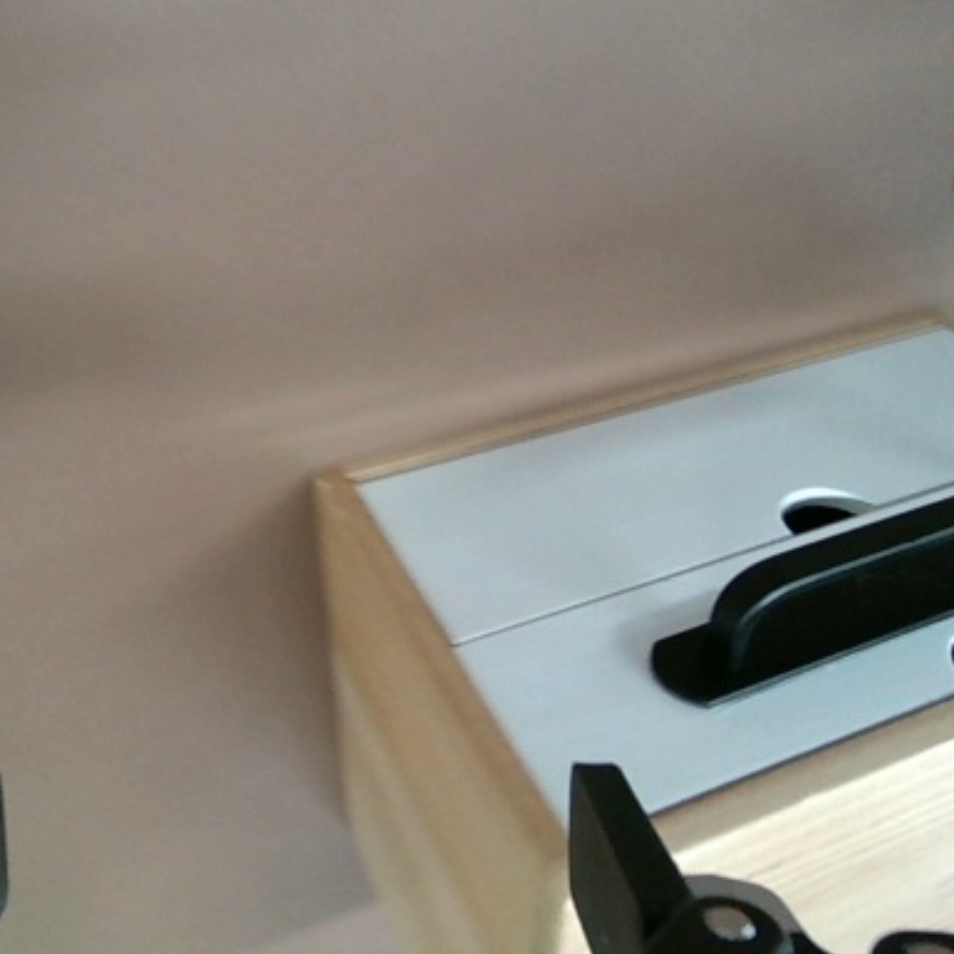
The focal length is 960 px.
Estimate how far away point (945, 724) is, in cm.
28.2
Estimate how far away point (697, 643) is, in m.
0.311
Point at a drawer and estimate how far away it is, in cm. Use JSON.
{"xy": [533, 526], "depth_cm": 37.5}
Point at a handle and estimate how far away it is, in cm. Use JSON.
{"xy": [885, 576], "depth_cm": 31.3}
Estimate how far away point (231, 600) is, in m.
0.435
